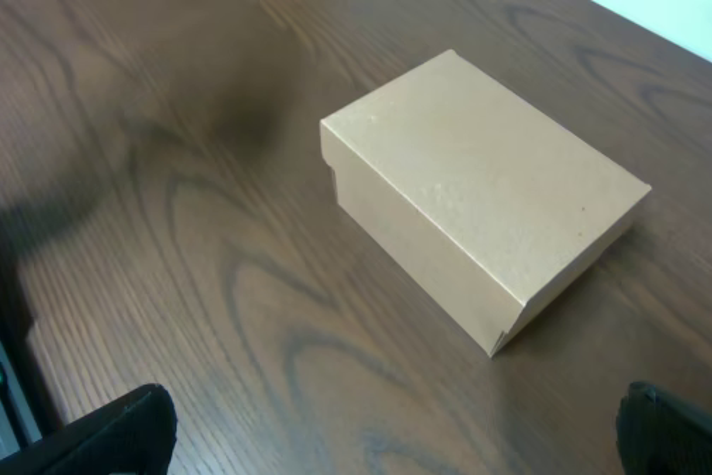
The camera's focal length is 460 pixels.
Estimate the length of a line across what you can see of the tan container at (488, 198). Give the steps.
Physical size ≈ 15.7 cm
Opposite edges: (392, 256), (538, 110)
Size in pixels = sqrt((538 - 392)^2 + (256 - 110)^2) = 206 px
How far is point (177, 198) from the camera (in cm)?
42.8
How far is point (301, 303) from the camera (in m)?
0.37
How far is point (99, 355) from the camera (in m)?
0.35
